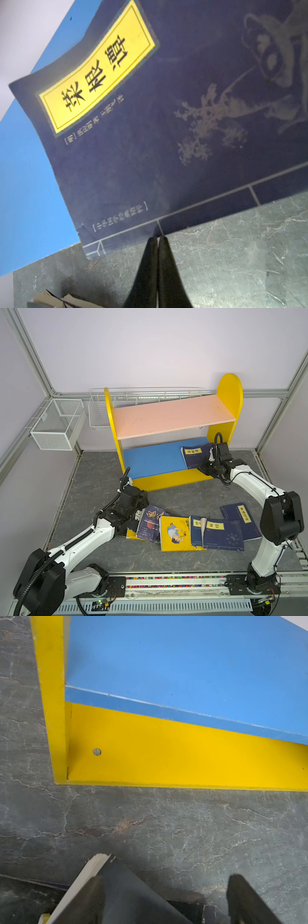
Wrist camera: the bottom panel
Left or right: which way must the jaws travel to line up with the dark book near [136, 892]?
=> left
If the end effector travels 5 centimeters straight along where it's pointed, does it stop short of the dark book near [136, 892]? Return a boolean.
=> false
